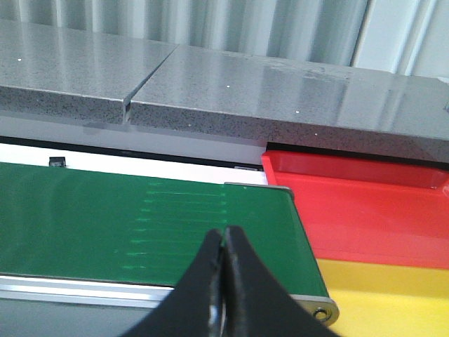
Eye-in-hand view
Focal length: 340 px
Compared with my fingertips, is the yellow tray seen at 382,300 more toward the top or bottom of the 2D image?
Bottom

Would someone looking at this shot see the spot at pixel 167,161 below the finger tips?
No

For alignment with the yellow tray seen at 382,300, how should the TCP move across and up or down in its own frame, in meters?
Right 0.154 meters and down 0.179 meters

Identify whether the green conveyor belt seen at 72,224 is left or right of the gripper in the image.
Left

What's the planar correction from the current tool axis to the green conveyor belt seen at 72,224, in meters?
Left 0.129 meters and down 0.080 meters

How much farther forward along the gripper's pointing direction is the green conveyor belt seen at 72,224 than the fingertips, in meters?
Around 0.153 meters

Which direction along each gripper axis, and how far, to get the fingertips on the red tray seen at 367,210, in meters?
Right 0.201 meters, down 0.170 meters and forward 0.342 meters

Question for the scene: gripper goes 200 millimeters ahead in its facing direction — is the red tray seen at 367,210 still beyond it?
Yes

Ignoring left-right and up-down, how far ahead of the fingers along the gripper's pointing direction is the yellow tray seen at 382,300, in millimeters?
Around 178 millimeters

